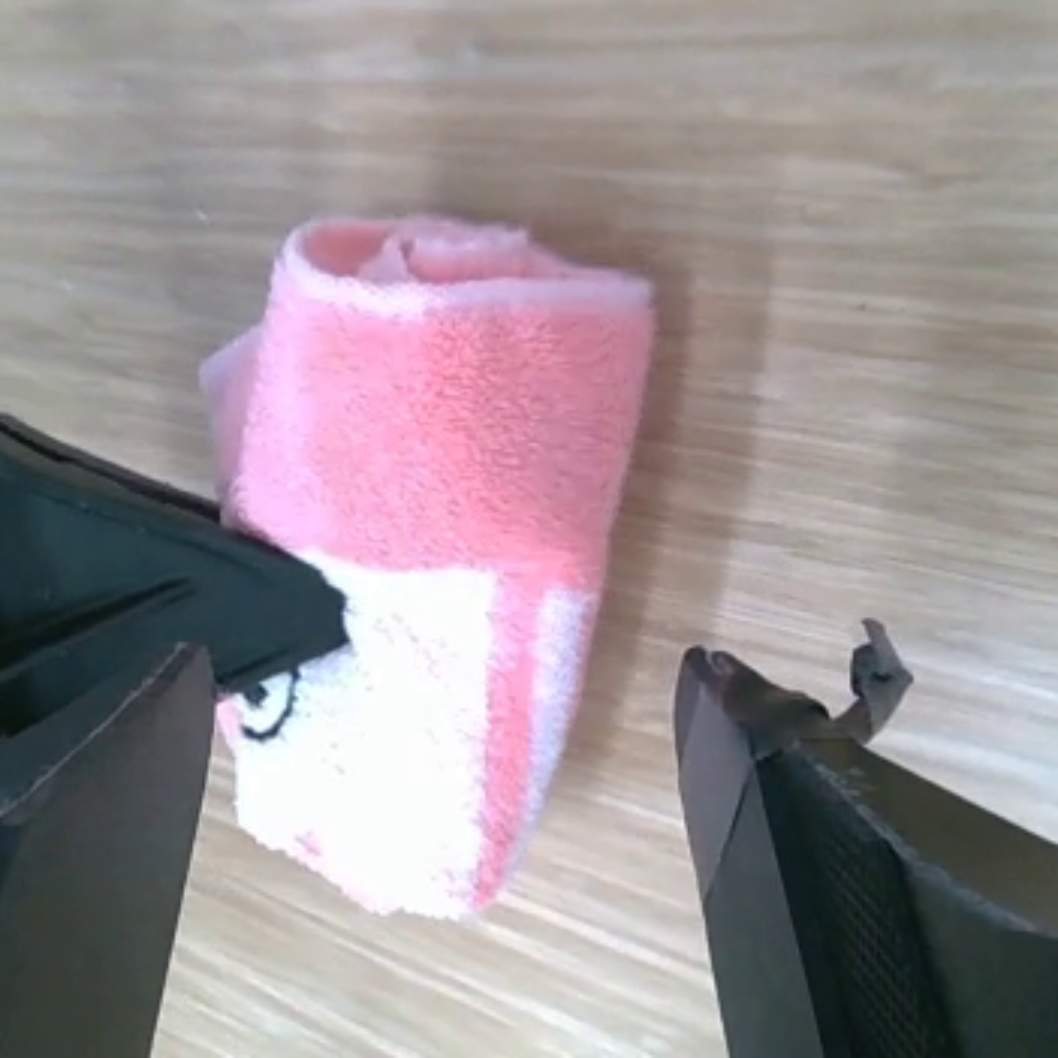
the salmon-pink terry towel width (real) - 7 centimeters.
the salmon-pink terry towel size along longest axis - 13 centimeters.
